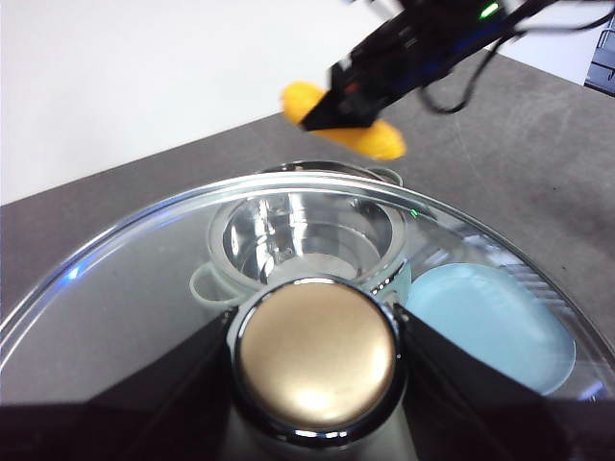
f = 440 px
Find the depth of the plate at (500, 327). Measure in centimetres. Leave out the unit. 18.7
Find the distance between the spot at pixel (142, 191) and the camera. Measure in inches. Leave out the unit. 31.3
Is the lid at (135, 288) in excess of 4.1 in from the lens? Yep
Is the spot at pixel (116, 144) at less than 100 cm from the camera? Yep
